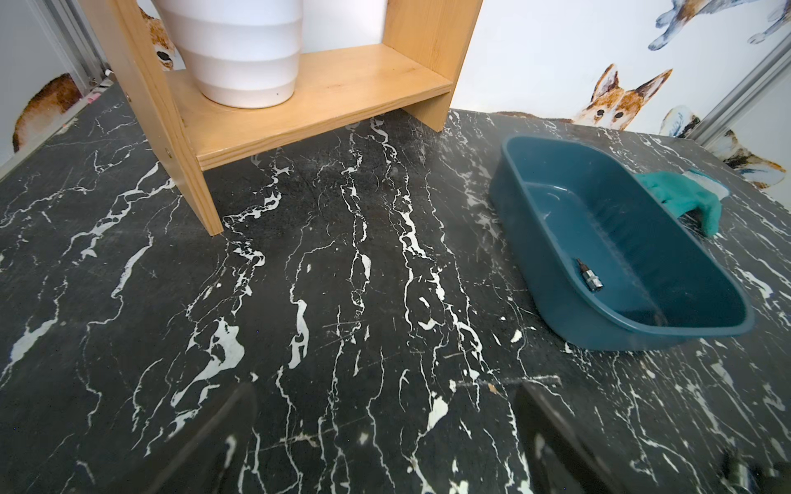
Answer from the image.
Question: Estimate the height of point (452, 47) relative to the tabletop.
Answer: about 10.8cm

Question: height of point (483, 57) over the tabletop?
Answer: about 7.4cm

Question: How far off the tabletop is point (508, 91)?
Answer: about 2.9cm

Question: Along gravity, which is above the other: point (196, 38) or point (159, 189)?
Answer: point (196, 38)

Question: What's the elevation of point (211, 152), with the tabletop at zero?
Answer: about 7.5cm

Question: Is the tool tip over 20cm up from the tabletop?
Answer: no

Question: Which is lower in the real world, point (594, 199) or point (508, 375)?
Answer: point (508, 375)

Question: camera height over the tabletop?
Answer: about 21.7cm

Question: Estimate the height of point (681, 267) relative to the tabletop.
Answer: about 4.4cm

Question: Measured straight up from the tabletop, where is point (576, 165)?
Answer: about 4.0cm

